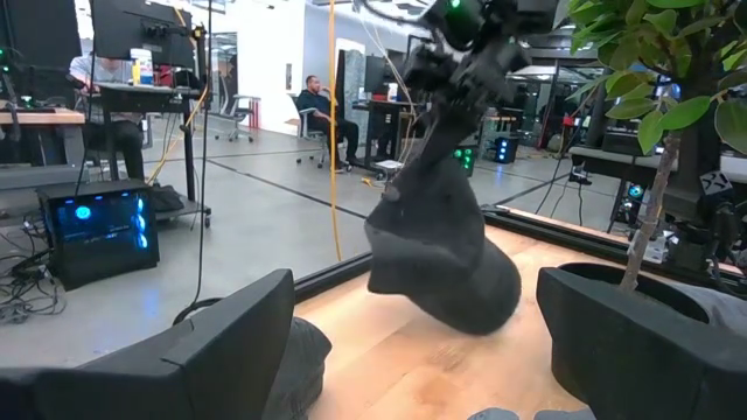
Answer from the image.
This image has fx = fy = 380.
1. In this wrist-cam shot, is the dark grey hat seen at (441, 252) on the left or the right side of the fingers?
right
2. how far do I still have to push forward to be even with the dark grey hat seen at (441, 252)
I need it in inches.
around 10.3 in
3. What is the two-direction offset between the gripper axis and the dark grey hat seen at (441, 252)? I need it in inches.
right 2.2 in, down 4.6 in
